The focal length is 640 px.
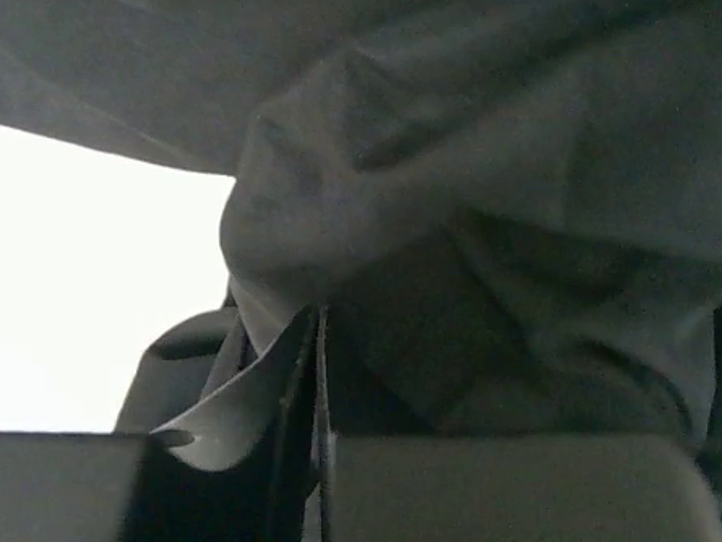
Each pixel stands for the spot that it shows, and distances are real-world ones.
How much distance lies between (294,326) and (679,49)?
81 millimetres

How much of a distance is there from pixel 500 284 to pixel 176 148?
8.9cm

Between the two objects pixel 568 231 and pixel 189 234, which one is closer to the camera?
pixel 568 231

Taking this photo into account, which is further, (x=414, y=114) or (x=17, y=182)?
(x=17, y=182)

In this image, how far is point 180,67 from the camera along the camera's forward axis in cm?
13.6

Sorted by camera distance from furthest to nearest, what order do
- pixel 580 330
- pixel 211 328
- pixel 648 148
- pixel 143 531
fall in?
pixel 211 328
pixel 580 330
pixel 648 148
pixel 143 531

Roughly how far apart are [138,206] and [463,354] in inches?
6.43

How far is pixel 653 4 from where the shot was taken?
0.088 metres

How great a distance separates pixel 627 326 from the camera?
0.375 feet

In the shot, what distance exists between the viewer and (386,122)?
0.113m

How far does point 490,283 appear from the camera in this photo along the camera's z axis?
0.404ft

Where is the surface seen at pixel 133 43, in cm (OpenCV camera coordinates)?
(-4.9, -4.9, 13.3)

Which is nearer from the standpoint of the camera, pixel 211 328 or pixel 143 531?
pixel 143 531

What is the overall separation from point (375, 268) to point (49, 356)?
0.684ft

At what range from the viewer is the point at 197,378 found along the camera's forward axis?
0.221m

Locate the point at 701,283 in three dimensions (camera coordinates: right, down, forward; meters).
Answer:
(0.058, 0.002, 0.109)

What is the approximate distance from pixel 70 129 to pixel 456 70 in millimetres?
122

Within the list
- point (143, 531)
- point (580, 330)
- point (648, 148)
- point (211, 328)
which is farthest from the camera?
point (211, 328)

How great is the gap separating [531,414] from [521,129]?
0.192 feet

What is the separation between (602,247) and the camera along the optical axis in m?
0.113

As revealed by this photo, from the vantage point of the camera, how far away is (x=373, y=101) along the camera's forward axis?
113 mm

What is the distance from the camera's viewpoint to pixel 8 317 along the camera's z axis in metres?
0.275

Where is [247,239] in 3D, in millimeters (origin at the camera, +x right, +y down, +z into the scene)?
(-26, -7, 147)
